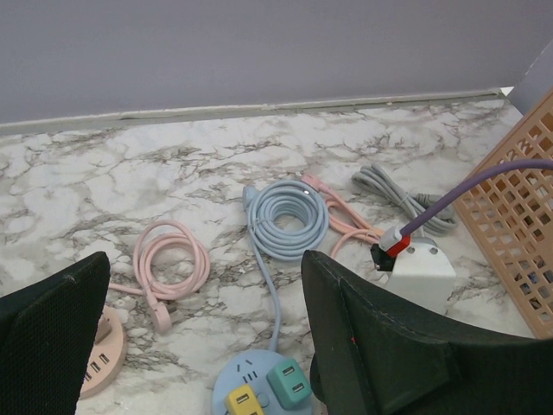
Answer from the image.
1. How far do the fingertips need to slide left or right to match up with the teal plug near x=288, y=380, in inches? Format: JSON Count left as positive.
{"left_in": -2.8}
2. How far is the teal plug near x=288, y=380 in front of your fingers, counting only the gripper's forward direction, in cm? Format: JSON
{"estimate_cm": 2.8}
